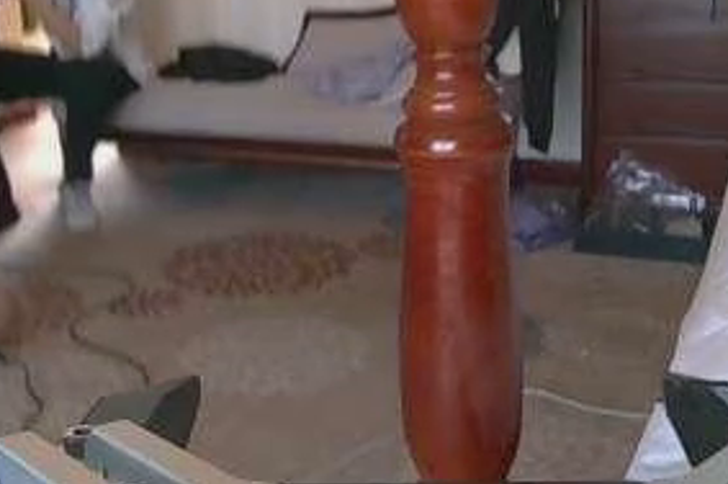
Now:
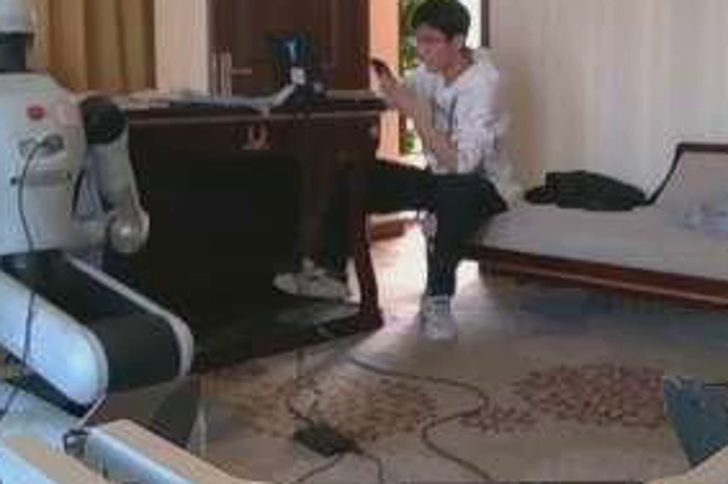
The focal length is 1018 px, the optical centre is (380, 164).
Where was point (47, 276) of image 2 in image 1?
out of view
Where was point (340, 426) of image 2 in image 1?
out of view
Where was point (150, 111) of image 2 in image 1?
out of view
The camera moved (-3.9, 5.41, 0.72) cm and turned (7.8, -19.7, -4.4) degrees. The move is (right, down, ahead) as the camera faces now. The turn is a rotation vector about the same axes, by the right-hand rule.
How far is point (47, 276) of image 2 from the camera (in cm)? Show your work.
Match in image 1: out of view, so can't triangulate
Depth by eye ≈ 220.7 cm
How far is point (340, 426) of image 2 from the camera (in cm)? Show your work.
Match in image 1: out of view, so can't triangulate
Depth by eye ≈ 263.1 cm
